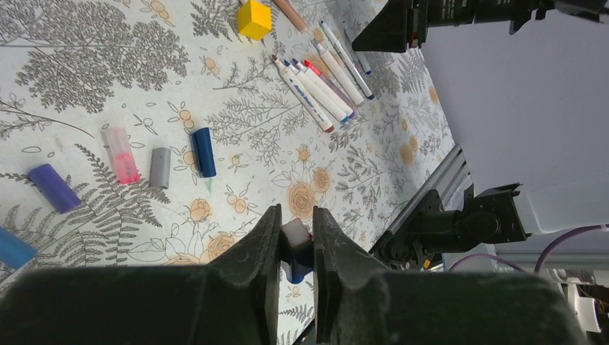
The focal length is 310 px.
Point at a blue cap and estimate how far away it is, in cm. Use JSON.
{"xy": [45, 177], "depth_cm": 18.3}
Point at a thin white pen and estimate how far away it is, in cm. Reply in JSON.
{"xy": [326, 29], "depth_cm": 42.1}
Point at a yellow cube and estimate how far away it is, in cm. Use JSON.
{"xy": [254, 24], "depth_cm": 30.6}
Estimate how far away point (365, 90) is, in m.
0.457
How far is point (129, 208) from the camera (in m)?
0.218
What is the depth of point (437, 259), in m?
0.514
